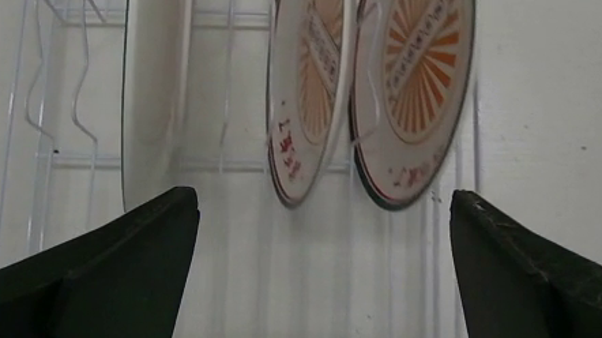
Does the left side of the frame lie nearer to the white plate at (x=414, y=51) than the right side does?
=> no
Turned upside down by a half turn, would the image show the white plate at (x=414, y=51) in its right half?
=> no
